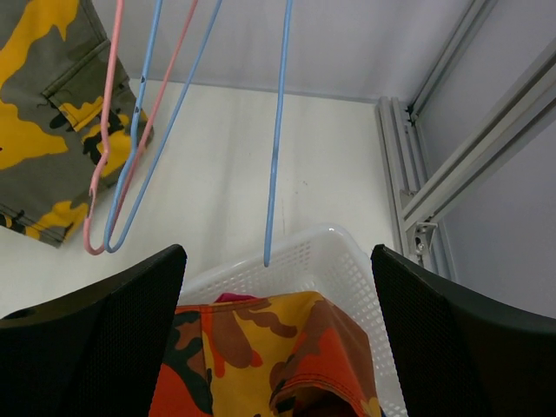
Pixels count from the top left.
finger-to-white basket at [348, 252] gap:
13.2 inches
